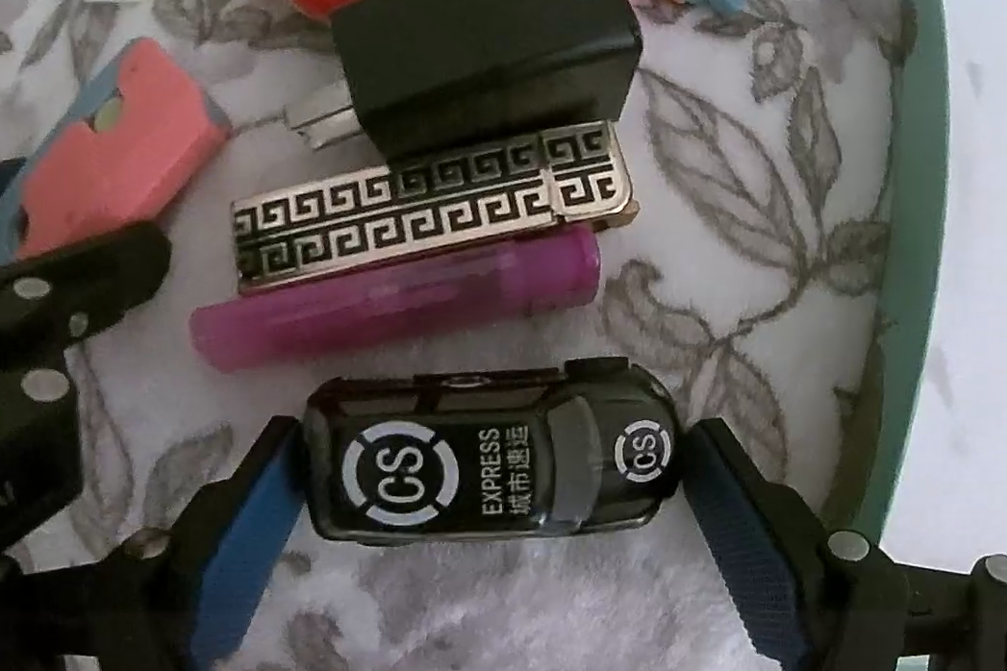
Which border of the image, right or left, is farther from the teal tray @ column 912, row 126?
left

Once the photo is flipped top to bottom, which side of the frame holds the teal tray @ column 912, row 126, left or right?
right

